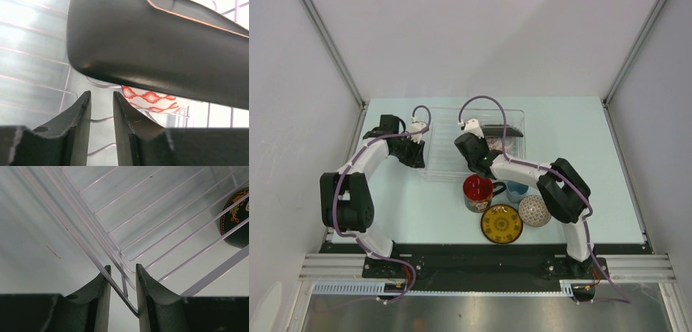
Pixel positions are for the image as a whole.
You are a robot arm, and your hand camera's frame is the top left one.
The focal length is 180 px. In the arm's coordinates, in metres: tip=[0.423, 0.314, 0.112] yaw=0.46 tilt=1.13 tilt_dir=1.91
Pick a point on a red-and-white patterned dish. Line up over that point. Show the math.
Red-and-white patterned dish: pixel (152, 98)
Where the gripper would land: (102, 97)
Offset right in the picture ≈ 0.039 m
Offset up in the picture ≈ -0.002 m
Picture right, in the arm's axes = (cos(yaw), sin(yaw)) = (cos(0.46), sin(0.46)) = (0.896, 0.444)
Picture up, in the arm's axes = (-sin(yaw), cos(yaw)) = (-0.444, 0.896)
Move = offset right × picture right + offset up × picture up = 0.039 × (0.896, 0.444) + (-0.002) × (-0.444, 0.896) = (0.036, 0.016) m
Target = tip + move = (0.423, 0.314) + (0.036, 0.016) = (0.459, 0.330) m
Distance to move = √(0.036² + 0.016²) = 0.039 m
Lined up to begin with (within 0.02 m)? 0.039 ≥ 0.02, so no
